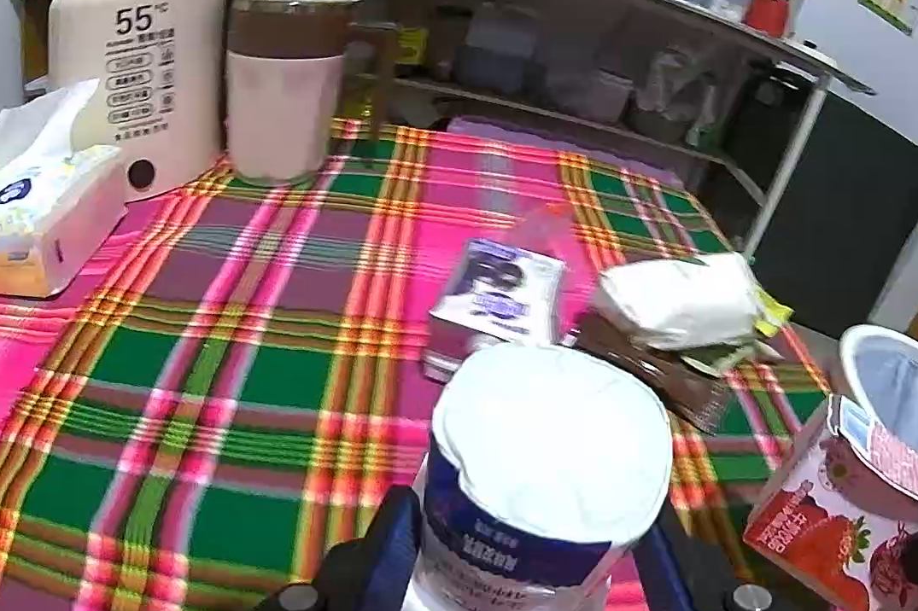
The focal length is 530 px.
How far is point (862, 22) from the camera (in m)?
1.017
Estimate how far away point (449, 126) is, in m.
1.038
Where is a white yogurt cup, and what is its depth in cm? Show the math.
Location: (551, 449)
Opposite edges: (426, 481), (659, 507)
Size in the image = √((659 − 426)² + (507 − 481)²) = 234 px
Actual size ≈ 4.2 cm
Distance = focal length × actual size ÷ size in the image = 530 × 4.2 ÷ 234 = 9.5 cm
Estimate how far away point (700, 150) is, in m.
1.160
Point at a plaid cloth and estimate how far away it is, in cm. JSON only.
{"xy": [223, 414], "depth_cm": 18.2}
